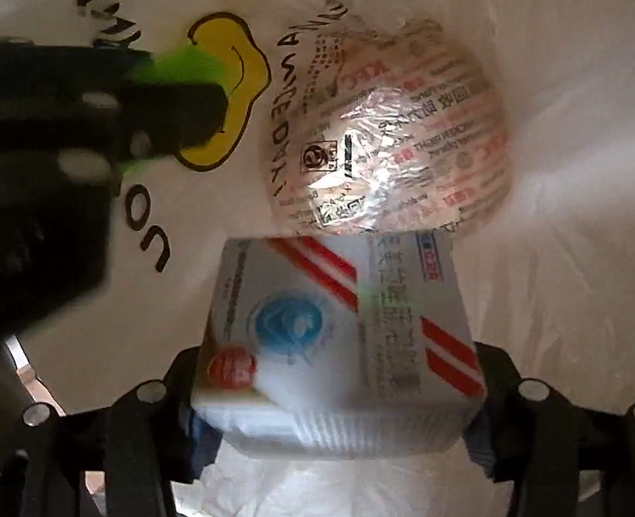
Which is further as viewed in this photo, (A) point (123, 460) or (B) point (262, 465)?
(B) point (262, 465)

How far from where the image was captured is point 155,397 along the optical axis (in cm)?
7.9

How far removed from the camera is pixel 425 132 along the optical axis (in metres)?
0.32

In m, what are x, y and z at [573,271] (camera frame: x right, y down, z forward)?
(0.099, 0.007, 0.137)

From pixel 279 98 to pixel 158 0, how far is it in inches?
5.49

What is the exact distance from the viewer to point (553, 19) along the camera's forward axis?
107 millimetres

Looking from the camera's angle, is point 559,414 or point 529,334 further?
point 529,334

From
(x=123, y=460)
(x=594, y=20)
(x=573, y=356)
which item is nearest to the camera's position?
(x=123, y=460)

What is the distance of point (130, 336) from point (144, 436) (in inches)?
4.85

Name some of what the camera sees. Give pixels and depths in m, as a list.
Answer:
- white box (345, 344): 0.076 m

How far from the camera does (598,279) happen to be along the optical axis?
0.379ft

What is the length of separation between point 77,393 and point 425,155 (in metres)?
0.30

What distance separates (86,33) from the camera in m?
0.13

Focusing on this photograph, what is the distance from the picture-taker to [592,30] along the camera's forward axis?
0.09 metres

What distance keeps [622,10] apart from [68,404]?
0.757ft

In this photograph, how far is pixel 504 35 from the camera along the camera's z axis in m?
0.15

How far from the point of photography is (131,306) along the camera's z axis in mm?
186

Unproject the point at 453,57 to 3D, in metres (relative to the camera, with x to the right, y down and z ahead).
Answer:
(0.102, -0.150, 0.268)
